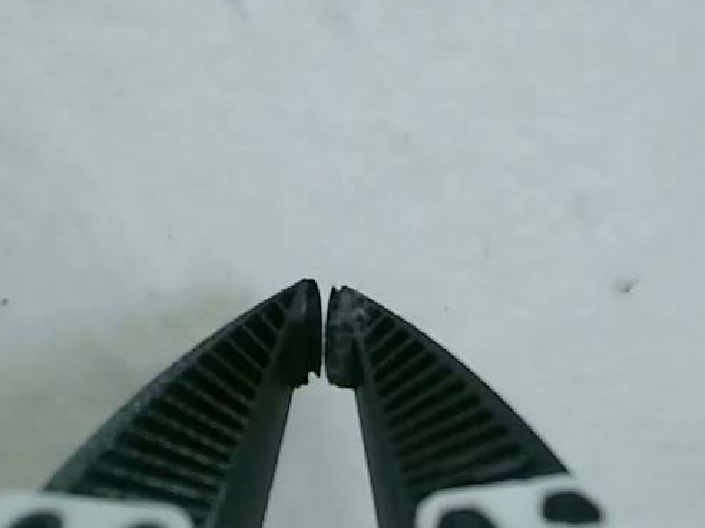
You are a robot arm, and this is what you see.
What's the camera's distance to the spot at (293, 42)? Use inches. Depth: 6.1 in.
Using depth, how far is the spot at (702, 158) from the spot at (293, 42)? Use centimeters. My estimate is 11.7 cm.
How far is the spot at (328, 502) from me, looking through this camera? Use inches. 6.0 in.
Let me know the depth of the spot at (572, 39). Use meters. About 0.172 m.
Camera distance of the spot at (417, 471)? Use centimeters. I'd estimate 9.1 cm.
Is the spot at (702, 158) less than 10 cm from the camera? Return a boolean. false
